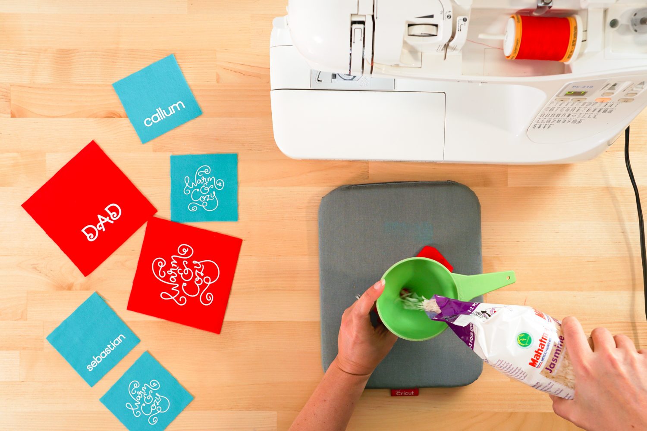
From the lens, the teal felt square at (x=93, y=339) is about 108.6 centimeters away.
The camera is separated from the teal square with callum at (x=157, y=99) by 109.6 centimeters.
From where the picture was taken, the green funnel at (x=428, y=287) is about 93.6 centimeters away.
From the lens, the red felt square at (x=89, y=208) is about 109.2 centimeters away.
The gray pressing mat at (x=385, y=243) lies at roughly 104.9 centimeters from the camera.
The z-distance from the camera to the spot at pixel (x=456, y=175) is 107.8 centimeters.
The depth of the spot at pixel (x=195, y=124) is 109.4 centimeters.
